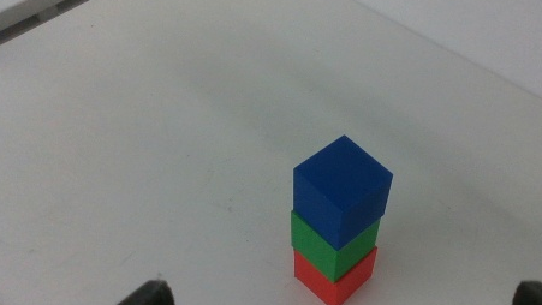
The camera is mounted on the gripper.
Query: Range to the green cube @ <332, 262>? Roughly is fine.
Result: Close to 414 millimetres.
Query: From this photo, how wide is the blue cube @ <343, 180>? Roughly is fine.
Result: 67 millimetres, roughly.
